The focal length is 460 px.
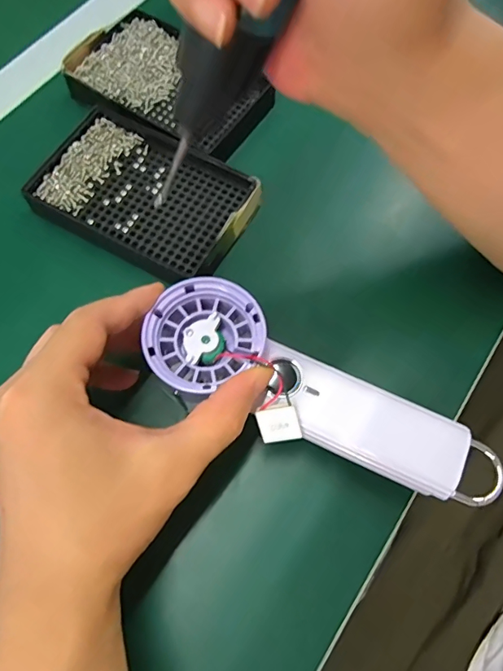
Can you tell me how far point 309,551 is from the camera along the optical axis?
267mm

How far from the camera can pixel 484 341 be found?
0.343m

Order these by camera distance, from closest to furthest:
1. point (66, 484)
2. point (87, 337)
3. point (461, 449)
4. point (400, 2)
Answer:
point (400, 2) < point (66, 484) < point (87, 337) < point (461, 449)

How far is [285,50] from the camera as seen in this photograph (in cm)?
15.9

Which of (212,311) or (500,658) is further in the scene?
(500,658)

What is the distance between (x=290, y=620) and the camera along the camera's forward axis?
0.819ft

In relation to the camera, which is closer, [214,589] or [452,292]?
[214,589]

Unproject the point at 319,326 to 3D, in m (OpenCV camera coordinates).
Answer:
(0.058, -0.008, 0.392)

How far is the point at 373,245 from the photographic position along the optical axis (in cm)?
35.9

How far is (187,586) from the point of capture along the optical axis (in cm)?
23.9

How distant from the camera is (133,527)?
0.186m

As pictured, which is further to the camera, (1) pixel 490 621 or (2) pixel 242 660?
(1) pixel 490 621

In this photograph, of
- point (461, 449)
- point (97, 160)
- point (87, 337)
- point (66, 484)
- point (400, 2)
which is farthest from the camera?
point (97, 160)

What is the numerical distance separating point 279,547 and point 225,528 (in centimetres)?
3.4

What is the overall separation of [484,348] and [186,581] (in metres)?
0.261

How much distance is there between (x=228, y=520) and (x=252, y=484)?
24mm

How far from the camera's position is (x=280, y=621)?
0.813 ft

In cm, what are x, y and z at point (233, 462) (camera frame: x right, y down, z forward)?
(-1.1, 7.7, 27.8)

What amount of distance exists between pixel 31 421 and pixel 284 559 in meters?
0.164

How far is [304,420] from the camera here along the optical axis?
0.772 feet

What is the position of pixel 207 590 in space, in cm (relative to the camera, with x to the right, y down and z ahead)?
(-2.3, 13.4, 24.2)

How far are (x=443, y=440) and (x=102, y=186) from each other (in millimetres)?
269

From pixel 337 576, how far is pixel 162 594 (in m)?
0.101
